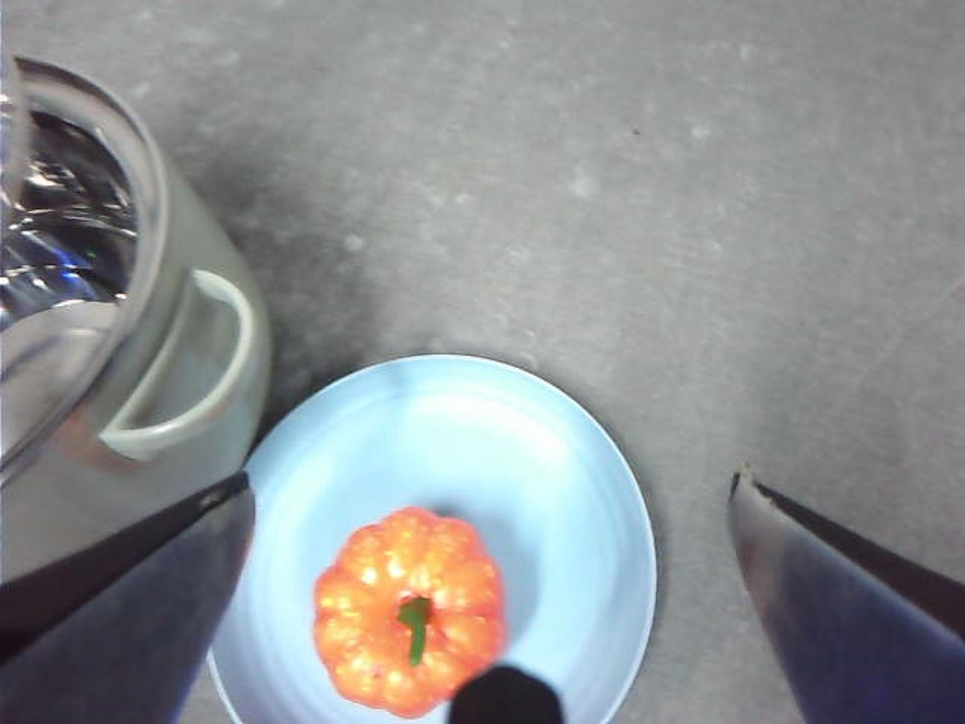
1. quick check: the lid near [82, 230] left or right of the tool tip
left
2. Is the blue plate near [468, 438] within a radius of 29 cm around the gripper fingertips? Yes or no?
yes
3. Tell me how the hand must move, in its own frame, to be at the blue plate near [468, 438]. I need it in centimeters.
1.3 cm to the left, 9.1 cm down, 19.5 cm forward
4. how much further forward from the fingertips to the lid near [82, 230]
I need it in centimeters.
~23.7 cm
